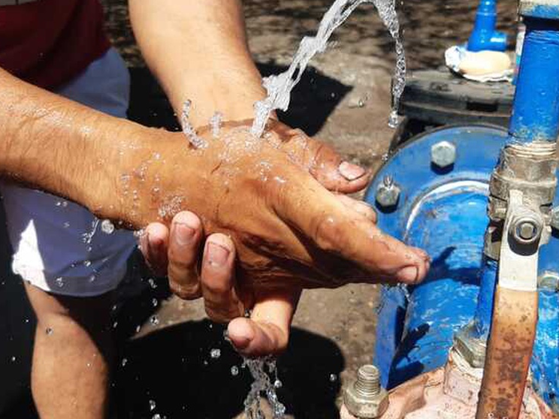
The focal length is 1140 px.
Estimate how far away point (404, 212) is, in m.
0.976
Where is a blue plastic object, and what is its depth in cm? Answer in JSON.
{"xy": [487, 28], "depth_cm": 128.4}
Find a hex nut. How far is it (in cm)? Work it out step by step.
Pixel: (470, 346)
Endpoints: (461, 328), (481, 367)
Span in the image = √((481 − 461)² + (367 − 328)²) = 44 px
Actual span ≈ 2.7 cm
Distance = focal length × actual span ÷ span in the image = 1140 × 2.7 ÷ 44 = 70.0 cm
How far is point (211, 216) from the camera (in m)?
0.650
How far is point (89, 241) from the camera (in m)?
0.939
